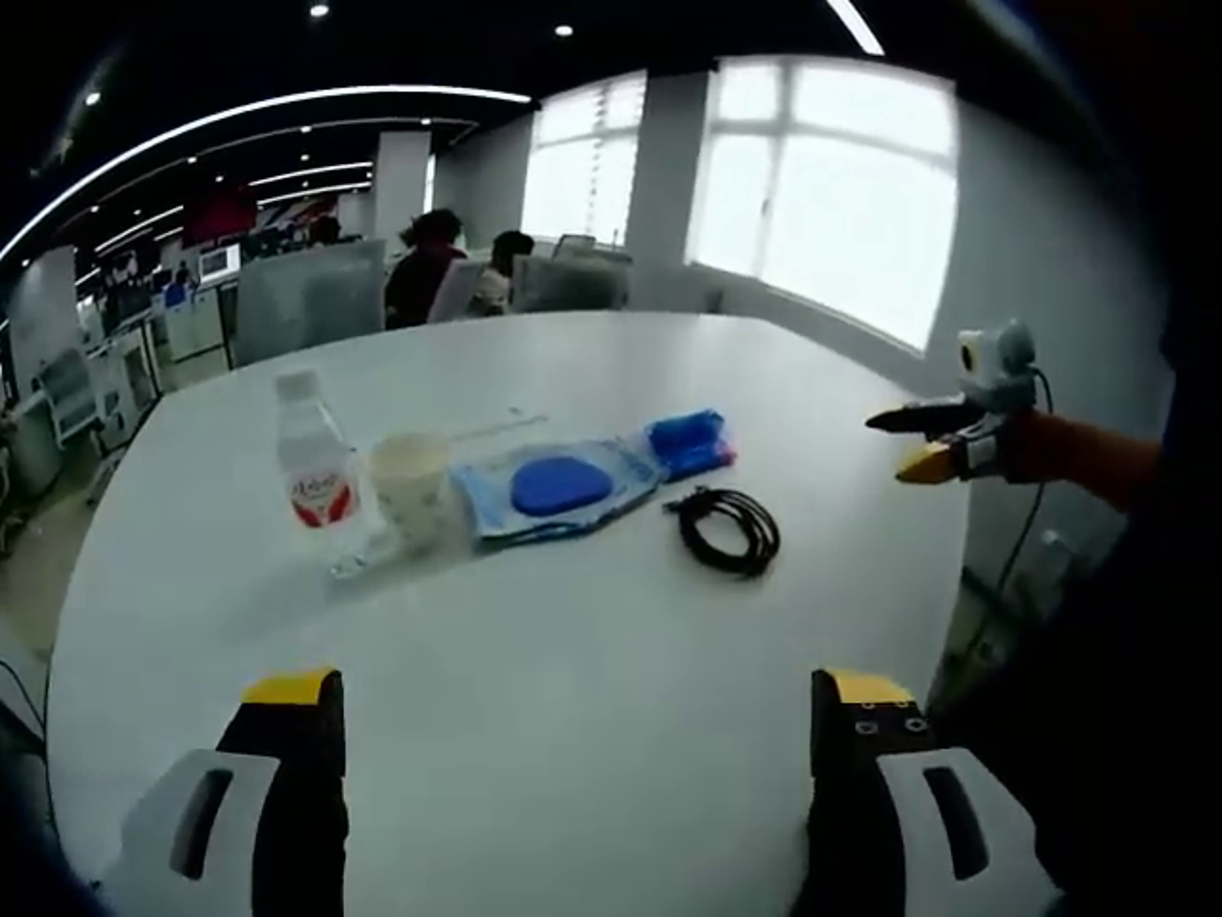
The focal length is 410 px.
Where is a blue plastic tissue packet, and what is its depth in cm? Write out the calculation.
Location: (531, 491)
Endpoints: (470, 502), (663, 475)
Size in pixels = sqrt((663 - 470)**2 + (502 - 475)**2) = 195 px
Real size ~ 21.4 cm
Depth = focal length * real size / size in pixels = 410 * 21.4 / 195 = 45.0 cm
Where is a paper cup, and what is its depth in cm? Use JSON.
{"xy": [409, 463], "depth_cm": 31.8}
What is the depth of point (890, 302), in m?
1.710
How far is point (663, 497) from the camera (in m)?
0.451
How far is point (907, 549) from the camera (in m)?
0.418
